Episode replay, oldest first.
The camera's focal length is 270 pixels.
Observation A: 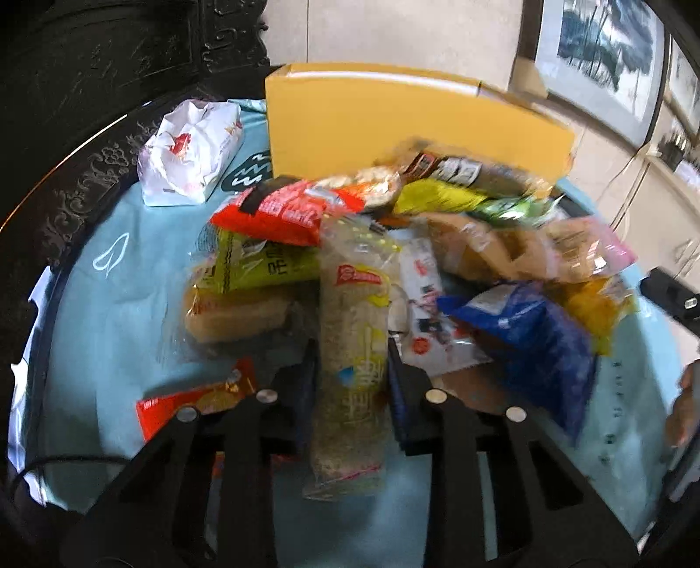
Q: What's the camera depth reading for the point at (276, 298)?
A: Looks like 13.5 cm.
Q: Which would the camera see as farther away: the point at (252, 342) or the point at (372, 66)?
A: It's the point at (372, 66).
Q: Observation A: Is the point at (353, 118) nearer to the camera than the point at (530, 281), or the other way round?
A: That would be the point at (530, 281).
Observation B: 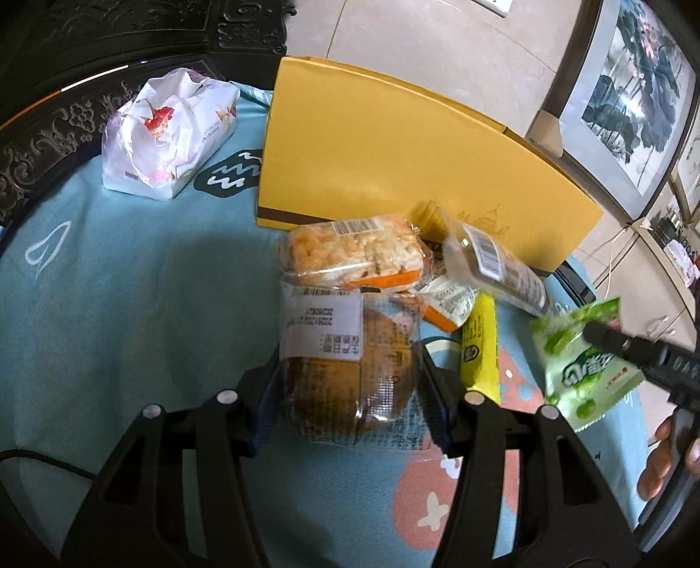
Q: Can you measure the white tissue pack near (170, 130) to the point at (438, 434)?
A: Approximately 27.4 cm.
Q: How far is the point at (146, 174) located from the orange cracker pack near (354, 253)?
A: That's roughly 18.4 cm.
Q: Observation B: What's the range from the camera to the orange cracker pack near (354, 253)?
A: Somewhere near 14.3 cm.
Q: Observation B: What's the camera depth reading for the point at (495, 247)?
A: Around 15.5 cm.
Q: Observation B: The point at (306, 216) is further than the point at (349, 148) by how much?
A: It's 3.7 cm farther away.
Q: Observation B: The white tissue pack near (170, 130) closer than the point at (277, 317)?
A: No.
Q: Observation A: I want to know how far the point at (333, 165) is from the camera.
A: About 21.8 cm.
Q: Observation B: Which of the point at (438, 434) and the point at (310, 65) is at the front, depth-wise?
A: The point at (438, 434) is nearer the lens.
